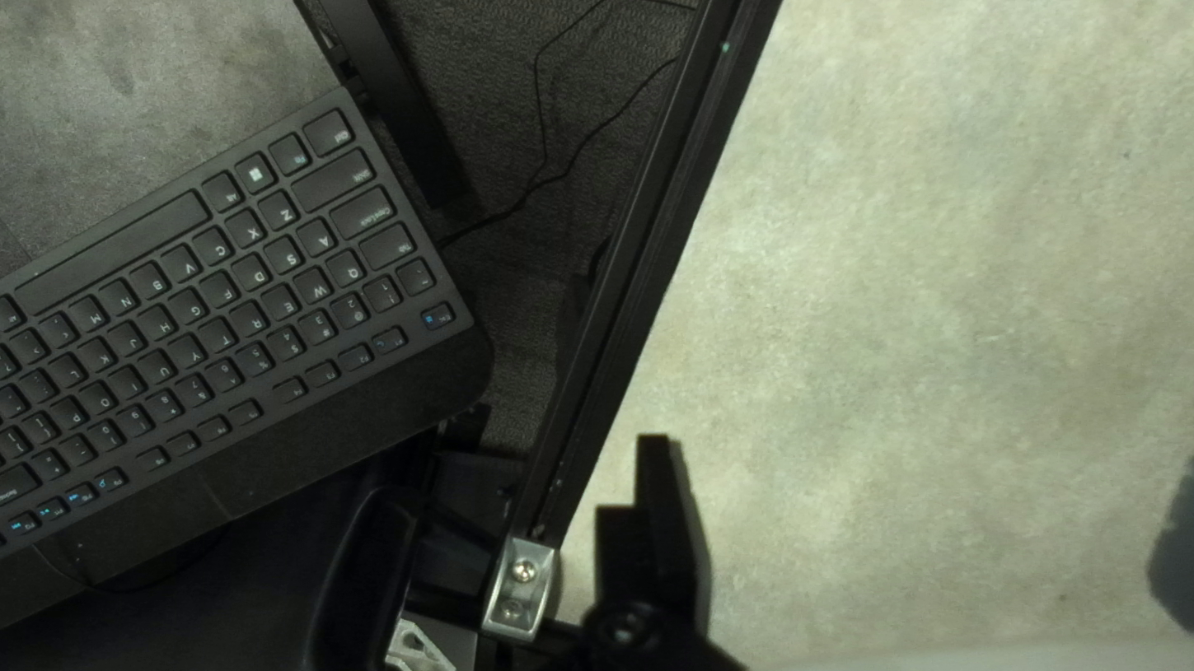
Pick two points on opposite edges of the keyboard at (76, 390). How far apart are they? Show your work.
Real span ≈ 12.7 cm
Opposite edges: (12, 274), (133, 494)
Span in the image = √((133 - 12)² + (494 - 274)²) = 251 px
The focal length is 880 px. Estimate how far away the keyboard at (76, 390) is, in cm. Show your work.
Distance = focal length × real span / span in the image = 880 × 12.7 / 251 = 44.5 cm
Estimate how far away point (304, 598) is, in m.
0.90
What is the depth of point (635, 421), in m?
0.30
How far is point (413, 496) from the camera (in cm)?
46.1
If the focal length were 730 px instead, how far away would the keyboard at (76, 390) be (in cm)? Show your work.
Distance = focal length × real span / span in the image = 730 × 12.7 / 251 = 36.9 cm
